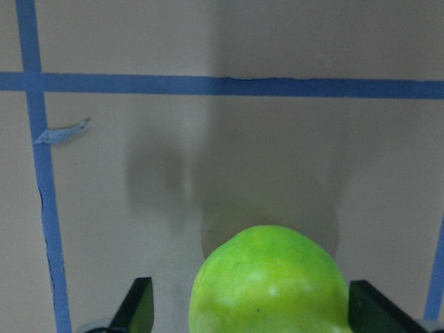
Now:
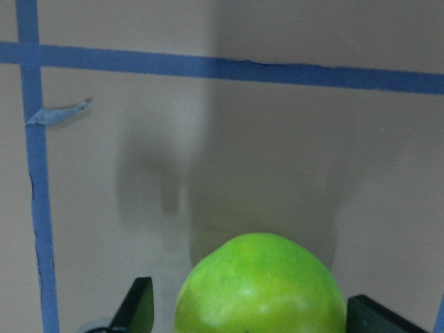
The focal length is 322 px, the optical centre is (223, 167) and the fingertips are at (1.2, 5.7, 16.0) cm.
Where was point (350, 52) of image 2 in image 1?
[321, 64]
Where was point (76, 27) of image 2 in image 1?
[75, 55]
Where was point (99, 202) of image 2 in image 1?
[105, 210]
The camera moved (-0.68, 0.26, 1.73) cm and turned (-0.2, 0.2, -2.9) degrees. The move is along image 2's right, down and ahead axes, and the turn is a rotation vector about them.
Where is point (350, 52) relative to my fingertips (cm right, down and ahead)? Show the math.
Same point in image 1: (321, 64)
Lens distortion: small
Without the rotation = (321, 64) rotated by (0.2, -0.2, 2.9) degrees = (325, 68)
Parallax in x = 325 − 350 = -25 px
Pixels from centre = 325 − 223 = 102 px
Depth = (focal length × move right − pixels from centre × move ahead) ÷ parallax = (322 × (-0.68) − 102 × 1.73) ÷ (-25) = (-218.96 − 176.46) ÷ (-25) = -395.42 ÷ (-25) = 15.8 cm
Right of the camera = (x − centre x) × depth ÷ focal length = (350 − 223) × 15.8 ÷ 322 = 6.2 cm
Down from the camera = (y − centre y) × depth ÷ focal length = (52 − 167) × 15.8 ÷ 322 = -5.6 cm
From the fingertips = (right, down, depth) − fingertips = (6.2, -5.6, 15.8) − (1.2, 5.7, 16.0) = (5.0, -11.3, -0.2) cm
Would the fingertips close on that exact spot? no
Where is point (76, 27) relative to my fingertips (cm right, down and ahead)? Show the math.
Same point in image 1: (75, 55)
Lens distortion: small
Without the rotation = (75, 55) rotated by (0.2, -0.2, 2.9) degrees = (79, 46)
Parallax in y = 46 − 27 = 19 px
Pixels from centre = 46 − 167 = -121 px
Depth = (focal length × move down − pixels from centre × move ahead) ÷ parallax = (322 × 0.26 − (-121) × 1.73) ÷ 19 = (83.72 − (-209.33)) ÷ 19 = 293.05 ÷ 19 = 15.4 cm
Right of the camera = (x − centre x) × depth ÷ focal length = (76 − 223) × 15.4 ÷ 322 = -7.0 cm
Down from the camera = (y − centre y) × depth ÷ focal length = (27 − 167) × 15.4 ÷ 322 = -6.7 cm
From the fingertips = (right, down, depth) − fingertips = (-7.0, -6.7, 15.4) − (1.2, 5.7, 16.0) = (-8.2, -12.4, -0.6) cm
Would the fingertips close on that exact spot? no
